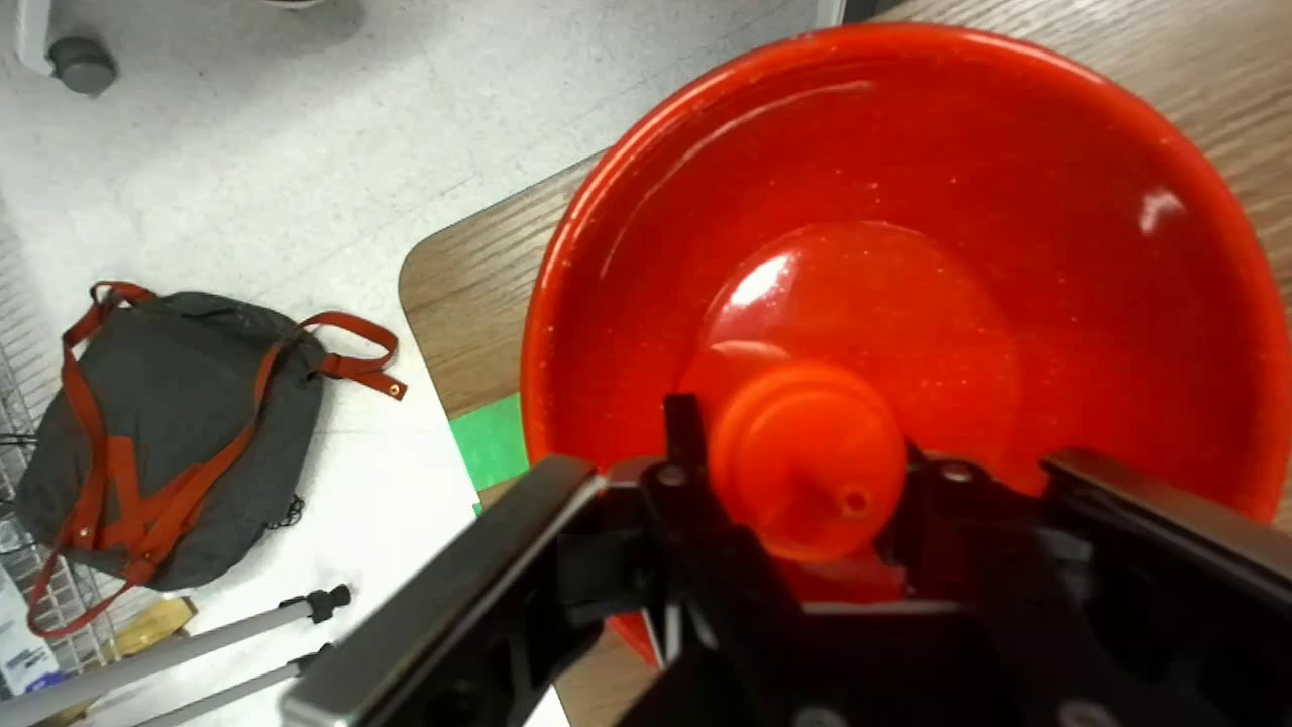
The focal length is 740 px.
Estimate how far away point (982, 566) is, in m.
0.096
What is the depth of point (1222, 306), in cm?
15.1
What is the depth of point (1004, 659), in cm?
7.8
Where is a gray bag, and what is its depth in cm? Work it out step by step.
Position in the image: (187, 403)
Edges: (164, 591), (252, 304)
Apparent span = sqrt((252 - 164)^2 + (591 - 304)^2) = 300 px
Physical span: about 39.4 cm
Depth = focal length * physical span / apparent span = 740 * 39.4 / 300 = 97.2 cm
